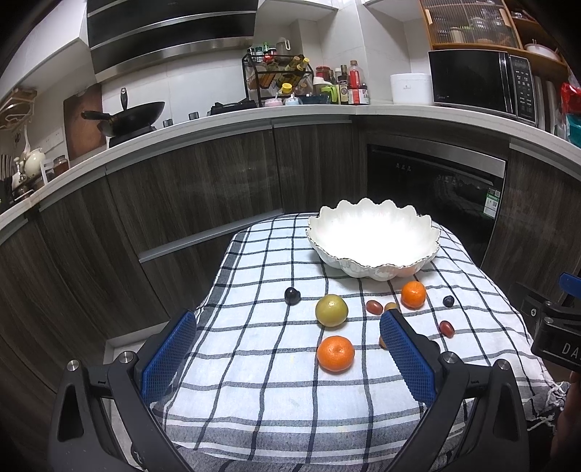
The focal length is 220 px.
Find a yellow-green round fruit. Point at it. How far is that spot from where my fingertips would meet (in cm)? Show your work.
Where the fingertips would meet: at (286, 305), depth ≈ 13.1 cm
Yellow-green round fruit: at (331, 310), depth ≈ 29.8 cm
Forward = object depth - fingertip depth = 29.8 - 13.1 = 16.7 cm
Right of the fingertips ≈ 6.2 cm
Down from the fingertips ≈ 5.3 cm
Straight-line distance = √(forward² + right² + down²) = √(16.7² + 6.2² + 5.3²) = 18.6 cm
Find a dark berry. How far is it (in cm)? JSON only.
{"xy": [291, 294], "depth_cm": 36.1}
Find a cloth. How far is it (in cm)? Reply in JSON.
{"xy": [251, 394], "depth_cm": 23.2}
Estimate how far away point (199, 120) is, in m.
0.563
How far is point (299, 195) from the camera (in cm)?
87.1
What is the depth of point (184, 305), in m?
0.850
